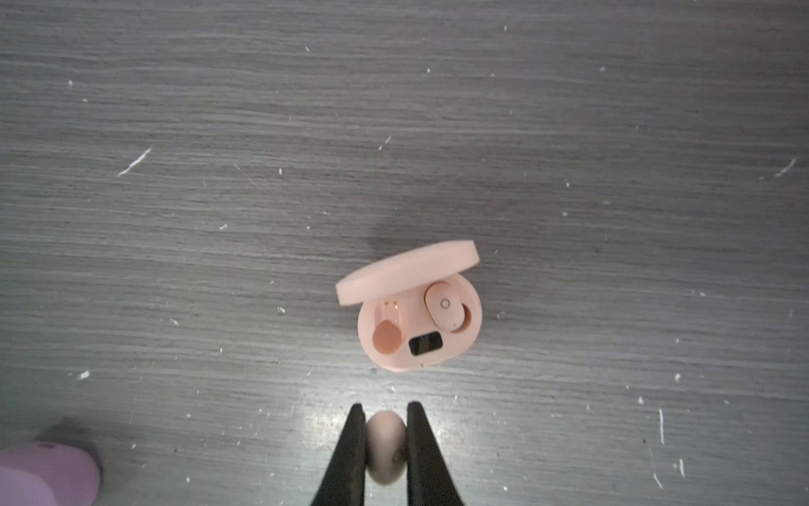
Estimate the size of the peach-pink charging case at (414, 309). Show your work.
Real size ≈ 5.8 cm
Edges: (357, 327), (475, 291)
Size in the image = √((475 − 357)² + (327 − 291)²) = 123 px
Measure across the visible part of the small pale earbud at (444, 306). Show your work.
Real size ≈ 1.5 cm
Edges: (430, 314), (459, 299)
Size in the image = √((459 − 430)² + (314 − 299)²) = 33 px
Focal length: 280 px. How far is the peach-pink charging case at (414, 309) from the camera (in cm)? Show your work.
Distance from the camera = focal length × real size ÷ size in the image = 280 × 5.8 ÷ 123 = 13.2 cm
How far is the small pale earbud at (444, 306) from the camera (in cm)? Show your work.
Distance from the camera = focal length × real size ÷ size in the image = 280 × 1.5 ÷ 33 = 12.7 cm
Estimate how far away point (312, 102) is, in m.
0.154
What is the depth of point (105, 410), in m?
0.161
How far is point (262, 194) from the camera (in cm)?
15.6
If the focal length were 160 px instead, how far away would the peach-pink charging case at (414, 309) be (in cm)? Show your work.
Distance from the camera = focal length × real size ÷ size in the image = 160 × 5.8 ÷ 123 = 7.5 cm
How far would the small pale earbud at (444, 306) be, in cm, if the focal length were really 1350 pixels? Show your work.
Distance from the camera = focal length × real size ÷ size in the image = 1350 × 1.5 ÷ 33 = 61.4 cm
